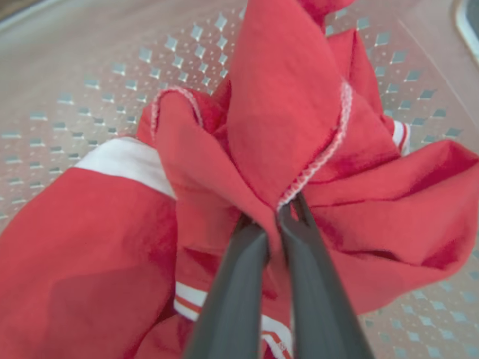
**Find the distance between point <126, 106> and the camera. I need it in mm. Roughly is fine. Say it as you would aloud.**
one hundred fifty-nine millimetres

**Estimate how far from the lens point <133, 123> is. I need it in mm. Roughly is fine. Say it as you would aloud.**
one hundred seventy-one millimetres

**Depth reading at point <120, 128>? I need it in mm. Roughly is fine. Say it as you would aloud.**
one hundred sixty-nine millimetres

**Estimate depth: point <120, 106>. I need it in mm. Roughly is fine. Say it as you would aloud.**
one hundred fifty-seven millimetres

**Can you measure point <120, 128> to point <120, 106>? I need it in mm. Roughly is fine. Say it as you would aloud.**
sixteen millimetres

